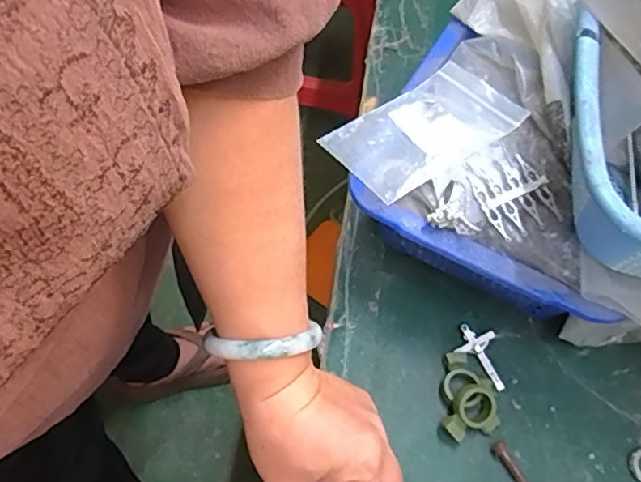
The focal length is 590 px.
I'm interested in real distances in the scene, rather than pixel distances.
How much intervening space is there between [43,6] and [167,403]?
1.047m

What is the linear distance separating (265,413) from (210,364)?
2.447 ft

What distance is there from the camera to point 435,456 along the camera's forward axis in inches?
15.33

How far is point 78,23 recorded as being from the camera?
0.474 ft

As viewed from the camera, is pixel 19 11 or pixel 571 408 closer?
pixel 19 11

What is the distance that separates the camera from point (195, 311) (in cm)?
56.0

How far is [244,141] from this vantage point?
0.879 ft

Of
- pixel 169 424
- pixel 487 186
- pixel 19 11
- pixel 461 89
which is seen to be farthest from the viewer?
pixel 169 424

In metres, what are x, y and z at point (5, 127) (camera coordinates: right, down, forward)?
(-0.074, -0.027, 0.136)

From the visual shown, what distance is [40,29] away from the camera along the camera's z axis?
0.136 meters

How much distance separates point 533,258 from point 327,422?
0.522 feet

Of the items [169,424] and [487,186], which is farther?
[169,424]

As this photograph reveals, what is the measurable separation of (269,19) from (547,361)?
1.048 feet

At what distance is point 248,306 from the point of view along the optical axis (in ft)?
1.010

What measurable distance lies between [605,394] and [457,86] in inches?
9.32

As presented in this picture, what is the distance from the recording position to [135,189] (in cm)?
18.2

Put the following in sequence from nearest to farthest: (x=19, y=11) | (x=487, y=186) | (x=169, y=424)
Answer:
1. (x=19, y=11)
2. (x=487, y=186)
3. (x=169, y=424)

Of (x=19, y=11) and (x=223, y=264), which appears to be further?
(x=223, y=264)

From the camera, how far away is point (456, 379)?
0.413m

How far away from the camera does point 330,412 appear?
33.1 centimetres

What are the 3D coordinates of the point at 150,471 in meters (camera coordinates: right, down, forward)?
(-0.298, 0.403, 1.036)

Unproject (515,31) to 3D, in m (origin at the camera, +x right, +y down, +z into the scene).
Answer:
(0.149, -0.160, 0.460)

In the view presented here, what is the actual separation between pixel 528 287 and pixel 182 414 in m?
0.867
